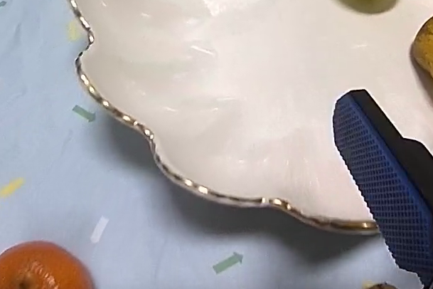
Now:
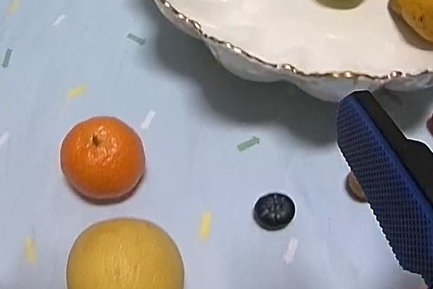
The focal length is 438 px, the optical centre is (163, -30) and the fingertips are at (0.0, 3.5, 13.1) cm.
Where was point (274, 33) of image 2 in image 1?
[259, 107]
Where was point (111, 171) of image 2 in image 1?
out of view
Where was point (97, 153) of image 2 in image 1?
out of view
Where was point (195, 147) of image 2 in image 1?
[159, 267]
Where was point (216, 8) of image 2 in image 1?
[181, 73]
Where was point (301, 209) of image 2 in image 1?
out of view
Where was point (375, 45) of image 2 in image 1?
[395, 114]
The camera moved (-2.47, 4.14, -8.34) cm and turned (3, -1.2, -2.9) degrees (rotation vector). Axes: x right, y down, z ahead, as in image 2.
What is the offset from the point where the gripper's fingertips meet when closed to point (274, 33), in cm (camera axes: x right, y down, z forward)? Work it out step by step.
In image 1: (259, 107)
Lens distortion: small
With the camera's turn undone = (259, 107) rotated by (-3, 1.2, 2.9) degrees = (263, 138)
Shift in y = 138 - 33 = 105 px
Pixels from centre = 138 - (-30) = 168 px
Depth = (focal length * move down - pixels from centre * move ahead) / shift = (438 * 4.14 - 168 * (-8.34)) / 105 = (1813.32 - (-1401.12)) / 105 = 3214.44 / 105 = 30.6 cm
Right of the camera ≈ 8.0 cm
Down from the camera ≈ 4.5 cm
From the fingertips = (right, down, depth) - fingertips = (8.0, 4.5, 30.6) - (0.0, 3.5, 13.1) = (8.0, 1.0, 17.5) cm
If I closed now, would that point be between the fingertips? no
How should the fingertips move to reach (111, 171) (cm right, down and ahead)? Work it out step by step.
In image 1: out of view, so can't triangulate
Depth ≈ 20.8 cm
Right of the camera ≈ -2.7 cm
Down from the camera ≈ 10.3 cm
From the fingertips = (right, down, depth) - fingertips = (-2.7, 10.3, 20.8) - (0.0, 3.5, 13.1) = (-2.7, 6.8, 7.7) cm
If I closed now, would that point be between the fingertips? no
